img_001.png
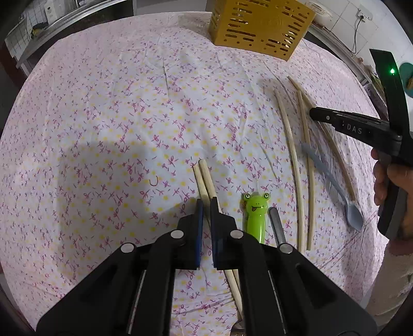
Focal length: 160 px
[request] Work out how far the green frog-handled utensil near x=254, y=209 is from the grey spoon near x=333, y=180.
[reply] approx. 127 millimeters
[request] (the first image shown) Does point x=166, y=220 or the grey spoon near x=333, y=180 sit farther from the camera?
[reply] the grey spoon near x=333, y=180
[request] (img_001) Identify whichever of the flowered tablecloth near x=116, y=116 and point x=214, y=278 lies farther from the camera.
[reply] the flowered tablecloth near x=116, y=116
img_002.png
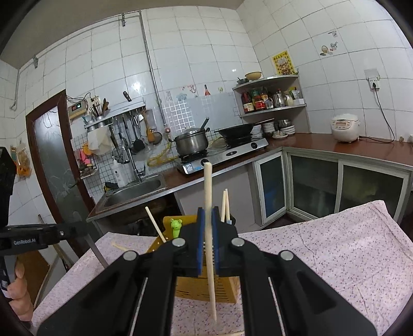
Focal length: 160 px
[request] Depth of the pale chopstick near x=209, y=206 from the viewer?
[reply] approx. 122 millimeters
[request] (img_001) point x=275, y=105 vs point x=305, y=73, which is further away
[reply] point x=305, y=73
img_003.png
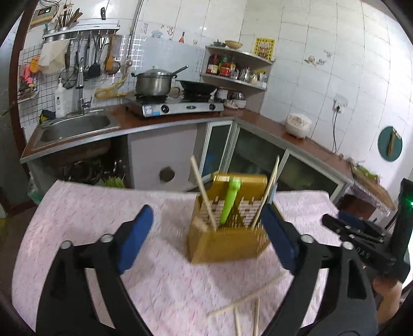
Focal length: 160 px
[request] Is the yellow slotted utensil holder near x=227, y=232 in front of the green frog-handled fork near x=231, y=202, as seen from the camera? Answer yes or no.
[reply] yes
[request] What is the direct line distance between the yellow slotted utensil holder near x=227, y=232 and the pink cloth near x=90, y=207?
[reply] approx. 334 millimeters
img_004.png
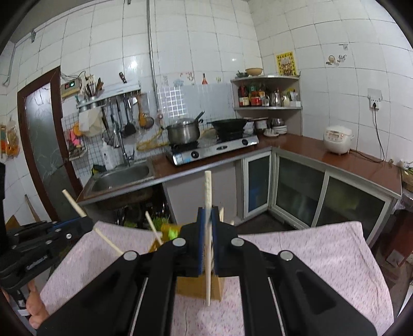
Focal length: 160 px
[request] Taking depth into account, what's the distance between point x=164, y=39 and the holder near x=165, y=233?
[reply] approx. 1630 millimeters
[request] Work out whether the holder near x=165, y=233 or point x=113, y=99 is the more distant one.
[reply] point x=113, y=99
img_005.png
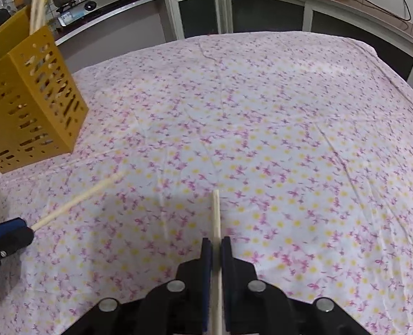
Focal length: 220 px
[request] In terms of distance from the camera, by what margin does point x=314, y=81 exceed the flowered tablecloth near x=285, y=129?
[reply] approx. 41 millimeters
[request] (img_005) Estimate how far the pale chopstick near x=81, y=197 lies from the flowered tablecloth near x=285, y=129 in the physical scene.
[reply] approx. 187 millimeters
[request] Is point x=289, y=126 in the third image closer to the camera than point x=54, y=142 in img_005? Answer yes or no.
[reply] no
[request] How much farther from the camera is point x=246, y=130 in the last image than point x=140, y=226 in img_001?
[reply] 74 millimeters
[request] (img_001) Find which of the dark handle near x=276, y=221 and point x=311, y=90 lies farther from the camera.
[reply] point x=311, y=90
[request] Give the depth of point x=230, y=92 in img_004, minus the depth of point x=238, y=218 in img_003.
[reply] 1281 millimeters
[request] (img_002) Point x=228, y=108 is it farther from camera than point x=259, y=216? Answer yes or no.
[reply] yes
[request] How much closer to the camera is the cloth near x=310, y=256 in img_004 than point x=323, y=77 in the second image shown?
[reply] 669 millimeters
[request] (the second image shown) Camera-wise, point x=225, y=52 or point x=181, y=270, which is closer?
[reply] point x=181, y=270
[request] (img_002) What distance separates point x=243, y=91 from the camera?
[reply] approx. 1586 millimeters
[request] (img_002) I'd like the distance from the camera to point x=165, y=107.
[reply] approx. 1374 millimeters
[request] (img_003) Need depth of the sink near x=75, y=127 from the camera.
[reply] approx. 654 millimeters
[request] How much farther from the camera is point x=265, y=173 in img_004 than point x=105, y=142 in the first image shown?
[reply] 1192 millimeters
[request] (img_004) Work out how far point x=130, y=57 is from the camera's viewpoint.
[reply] approx. 1046 millimeters
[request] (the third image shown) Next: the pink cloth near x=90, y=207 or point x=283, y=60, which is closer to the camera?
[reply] the pink cloth near x=90, y=207
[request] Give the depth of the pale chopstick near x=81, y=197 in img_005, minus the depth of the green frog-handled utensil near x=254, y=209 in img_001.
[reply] 46 millimeters
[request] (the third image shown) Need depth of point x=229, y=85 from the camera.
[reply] approx. 1721 millimeters
